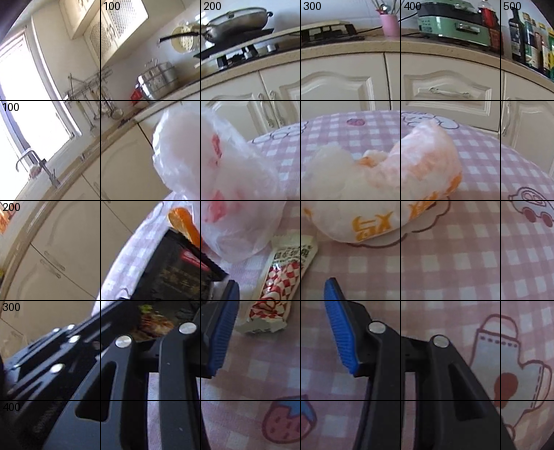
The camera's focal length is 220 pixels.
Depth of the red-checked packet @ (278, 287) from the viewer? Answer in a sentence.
The distance from the camera to the red-checked packet @ (278, 287) comes out to 13.0 centimeters.
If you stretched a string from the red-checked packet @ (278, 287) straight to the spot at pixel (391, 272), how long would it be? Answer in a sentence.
The spot at pixel (391, 272) lies at a distance from the red-checked packet @ (278, 287) of about 6.9 centimeters.
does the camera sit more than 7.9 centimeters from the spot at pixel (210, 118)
Yep
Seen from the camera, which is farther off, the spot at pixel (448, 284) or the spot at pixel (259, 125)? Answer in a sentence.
Of the spot at pixel (448, 284) and the spot at pixel (259, 125), the one farther from the camera is the spot at pixel (259, 125).
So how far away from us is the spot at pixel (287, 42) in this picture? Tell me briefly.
The depth of the spot at pixel (287, 42) is 71.2 centimeters.
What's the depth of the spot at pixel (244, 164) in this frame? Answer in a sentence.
The distance from the camera to the spot at pixel (244, 164) is 14.3 centimeters.
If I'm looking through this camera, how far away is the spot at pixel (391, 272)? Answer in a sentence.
In this image, the depth of the spot at pixel (391, 272) is roughly 12.3 centimeters.
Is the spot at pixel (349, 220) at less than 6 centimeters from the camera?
Nope
